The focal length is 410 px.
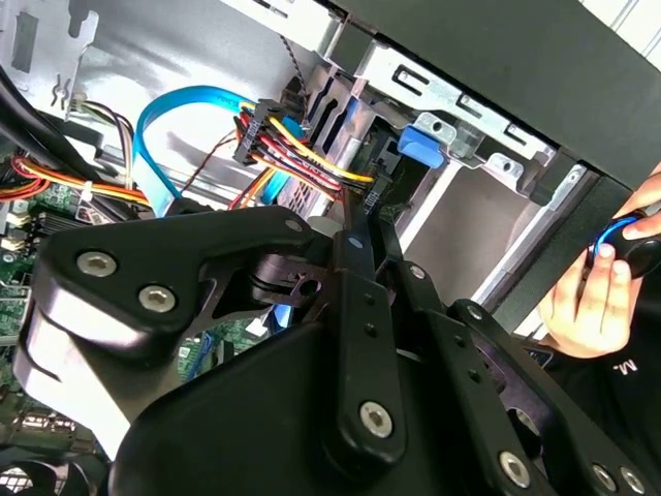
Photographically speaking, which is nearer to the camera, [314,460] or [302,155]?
[314,460]

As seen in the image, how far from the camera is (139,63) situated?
25.7 centimetres

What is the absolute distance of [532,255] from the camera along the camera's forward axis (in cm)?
16.9

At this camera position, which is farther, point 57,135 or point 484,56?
point 57,135

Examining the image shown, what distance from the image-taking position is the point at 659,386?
449 mm

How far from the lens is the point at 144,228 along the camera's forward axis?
0.083 meters

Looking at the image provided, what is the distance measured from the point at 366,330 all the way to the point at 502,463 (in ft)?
0.109

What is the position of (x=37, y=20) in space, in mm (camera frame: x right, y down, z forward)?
(-136, -105, 189)

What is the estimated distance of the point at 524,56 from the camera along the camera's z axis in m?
0.125

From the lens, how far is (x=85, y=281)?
6.6cm

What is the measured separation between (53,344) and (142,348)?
18mm

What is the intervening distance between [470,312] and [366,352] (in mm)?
53

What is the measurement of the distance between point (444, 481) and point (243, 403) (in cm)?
3.6

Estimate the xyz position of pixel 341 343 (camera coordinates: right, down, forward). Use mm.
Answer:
(2, 18, 77)

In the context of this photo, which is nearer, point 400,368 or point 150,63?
point 400,368

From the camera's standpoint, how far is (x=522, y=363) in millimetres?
104

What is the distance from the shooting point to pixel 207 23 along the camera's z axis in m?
0.252

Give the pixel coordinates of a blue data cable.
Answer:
[159,104]
